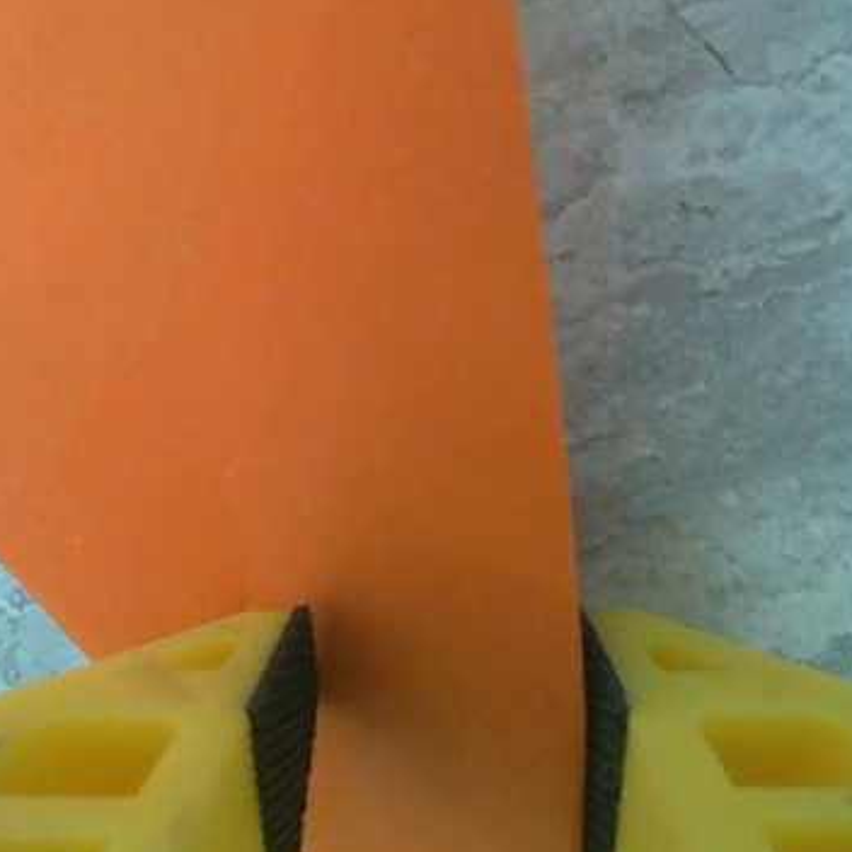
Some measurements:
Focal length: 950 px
The lateral correction needed for the orange paper at (83, 90) is to the left.
The forward offset of the orange paper at (83, 90) from the gripper's fingertips along the gripper's axis is 0.028 meters.
The up/down offset of the orange paper at (83, 90) from the tool axis, in the gripper's own frame, is 0.050 meters up.
